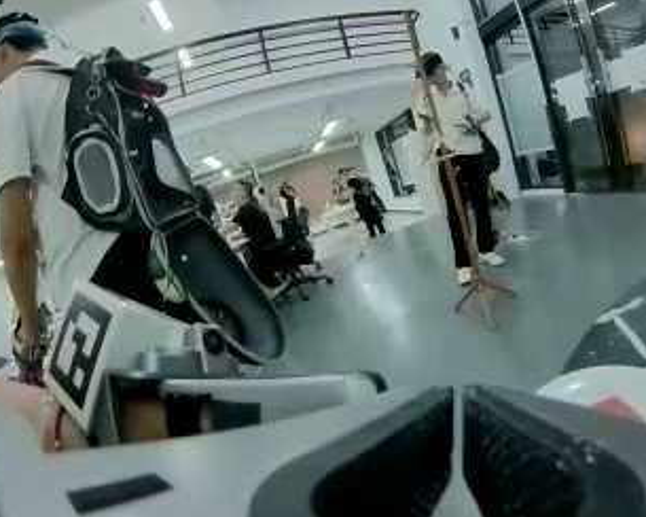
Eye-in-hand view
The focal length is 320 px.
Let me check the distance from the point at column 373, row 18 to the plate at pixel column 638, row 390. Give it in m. 5.74 m
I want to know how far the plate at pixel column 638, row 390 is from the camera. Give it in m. 0.16 m
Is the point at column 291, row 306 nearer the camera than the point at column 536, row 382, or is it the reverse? The point at column 536, row 382
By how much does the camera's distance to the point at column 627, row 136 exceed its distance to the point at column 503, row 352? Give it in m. 0.86 m
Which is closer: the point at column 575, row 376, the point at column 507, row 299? The point at column 575, row 376
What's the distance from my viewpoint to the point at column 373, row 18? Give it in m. 4.34 m
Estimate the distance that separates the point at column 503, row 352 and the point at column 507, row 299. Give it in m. 0.53 m
